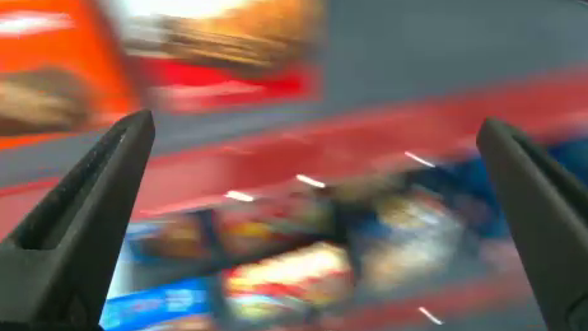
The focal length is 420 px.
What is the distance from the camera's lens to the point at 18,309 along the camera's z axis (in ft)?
0.216

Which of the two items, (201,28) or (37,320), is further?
(201,28)

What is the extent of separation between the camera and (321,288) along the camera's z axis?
57.0cm

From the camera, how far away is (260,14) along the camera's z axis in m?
0.220

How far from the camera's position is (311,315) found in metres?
0.593

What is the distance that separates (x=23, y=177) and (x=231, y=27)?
169mm

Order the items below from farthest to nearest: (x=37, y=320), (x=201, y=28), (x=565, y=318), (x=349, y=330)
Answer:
(x=349, y=330), (x=201, y=28), (x=565, y=318), (x=37, y=320)

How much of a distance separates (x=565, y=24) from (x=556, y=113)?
7.6 centimetres

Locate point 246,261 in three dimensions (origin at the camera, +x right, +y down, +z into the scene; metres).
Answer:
(-0.073, 0.148, 0.646)

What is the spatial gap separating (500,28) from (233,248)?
46.4 cm

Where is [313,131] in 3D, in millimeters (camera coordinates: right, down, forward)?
(13, -22, 269)

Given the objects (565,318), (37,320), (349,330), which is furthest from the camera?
(349,330)

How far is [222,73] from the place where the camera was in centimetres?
25.2

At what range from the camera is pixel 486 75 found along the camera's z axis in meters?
0.288

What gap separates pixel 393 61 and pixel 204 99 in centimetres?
14.0

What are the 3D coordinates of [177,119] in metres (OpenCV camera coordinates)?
(-0.079, -0.032, 0.279)

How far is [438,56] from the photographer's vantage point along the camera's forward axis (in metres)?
0.302

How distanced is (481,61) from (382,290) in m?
0.399

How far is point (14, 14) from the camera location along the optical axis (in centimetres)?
19.9

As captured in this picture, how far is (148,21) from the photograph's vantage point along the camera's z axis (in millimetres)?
216

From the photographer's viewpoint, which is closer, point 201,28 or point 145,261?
point 201,28

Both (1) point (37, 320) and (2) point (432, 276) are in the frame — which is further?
(2) point (432, 276)

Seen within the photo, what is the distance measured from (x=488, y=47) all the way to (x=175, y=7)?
226 millimetres
